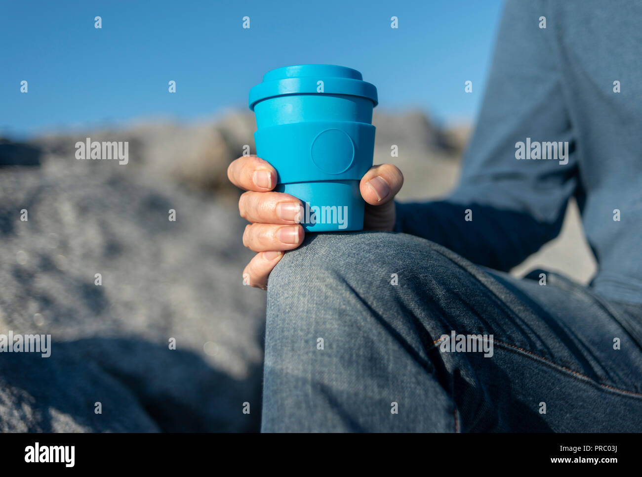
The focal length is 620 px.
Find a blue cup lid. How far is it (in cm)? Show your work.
Position in the image: (310, 83)
Endpoints: (250, 90), (373, 85)
Size in pixels = √((373 − 250)² + (90 − 85)²) = 123 px
True size ≈ 8.3 cm
Distance from the camera = focal length × true size ÷ size in pixels = 620 × 8.3 ÷ 123 = 41.8 cm
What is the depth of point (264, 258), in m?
0.437
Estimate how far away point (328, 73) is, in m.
0.417
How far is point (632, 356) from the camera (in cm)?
46.3
